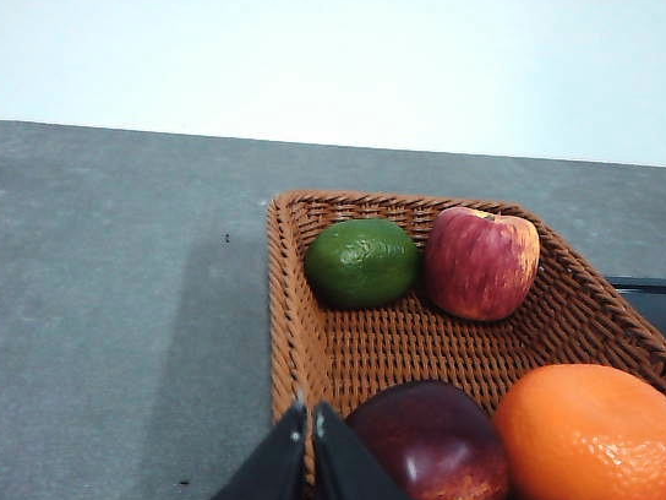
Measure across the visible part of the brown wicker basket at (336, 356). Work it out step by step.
Actual size ≈ 19.7 cm
Opposite edges: (271, 304), (625, 300)
Size in pixels = sqrt((625 - 271)^2 + (304 - 300)^2) = 354 px
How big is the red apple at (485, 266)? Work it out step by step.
Actual size ≈ 6.7 cm
Opposite edges: (425, 255), (534, 275)
Size in pixels = sqrt((534 - 425)^2 + (275 - 255)^2) = 111 px
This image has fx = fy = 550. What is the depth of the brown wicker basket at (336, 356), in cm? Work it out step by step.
Depth = focal length * actual size / size in pixels = 550 * 19.7 / 354 = 30.6 cm
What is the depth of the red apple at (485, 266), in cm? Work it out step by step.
Depth = focal length * actual size / size in pixels = 550 * 6.7 / 111 = 33.2 cm
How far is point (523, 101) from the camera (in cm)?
72.1
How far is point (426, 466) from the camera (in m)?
0.193
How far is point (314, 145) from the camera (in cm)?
72.1
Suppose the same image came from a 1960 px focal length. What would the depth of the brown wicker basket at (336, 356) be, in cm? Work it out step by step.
Depth = focal length * actual size / size in pixels = 1960 * 19.7 / 354 = 109.1 cm
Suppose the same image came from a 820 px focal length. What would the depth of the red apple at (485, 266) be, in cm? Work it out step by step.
Depth = focal length * actual size / size in pixels = 820 * 6.7 / 111 = 49.5 cm
